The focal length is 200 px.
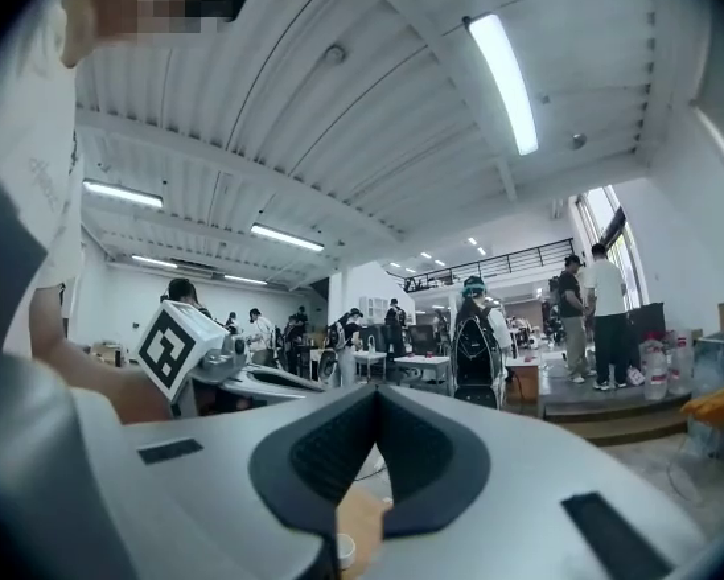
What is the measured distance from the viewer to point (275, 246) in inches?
151.16

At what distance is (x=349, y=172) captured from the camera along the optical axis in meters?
2.172

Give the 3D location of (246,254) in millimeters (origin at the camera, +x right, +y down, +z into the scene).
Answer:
(-2689, -802, 4197)

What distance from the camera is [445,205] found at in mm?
2801

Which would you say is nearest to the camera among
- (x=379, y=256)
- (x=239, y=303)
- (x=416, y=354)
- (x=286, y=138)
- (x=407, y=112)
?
(x=407, y=112)

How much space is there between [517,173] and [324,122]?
244.8 centimetres

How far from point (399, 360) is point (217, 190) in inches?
148.07

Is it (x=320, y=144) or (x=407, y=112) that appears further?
(x=320, y=144)

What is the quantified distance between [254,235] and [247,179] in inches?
72.19

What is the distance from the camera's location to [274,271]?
4936 millimetres

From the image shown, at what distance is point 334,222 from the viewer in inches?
129.84

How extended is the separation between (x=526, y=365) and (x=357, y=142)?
3.057 metres

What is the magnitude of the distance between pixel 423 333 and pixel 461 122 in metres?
3.214

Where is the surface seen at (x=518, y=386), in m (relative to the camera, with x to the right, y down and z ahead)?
(1.793, 1.146, 1.801)

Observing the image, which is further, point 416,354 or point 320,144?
point 416,354

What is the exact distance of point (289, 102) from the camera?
48.50 inches

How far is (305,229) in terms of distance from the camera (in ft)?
11.494

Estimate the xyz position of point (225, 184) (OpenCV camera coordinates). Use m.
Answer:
(-1.862, -1.397, 2.166)

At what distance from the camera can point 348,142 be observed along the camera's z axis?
5.659ft

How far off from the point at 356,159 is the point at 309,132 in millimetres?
594

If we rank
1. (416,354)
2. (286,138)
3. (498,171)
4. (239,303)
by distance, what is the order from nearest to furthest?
(286,138) < (498,171) < (416,354) < (239,303)

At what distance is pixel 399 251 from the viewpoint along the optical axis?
3.769 m

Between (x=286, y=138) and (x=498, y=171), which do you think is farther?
(x=498, y=171)
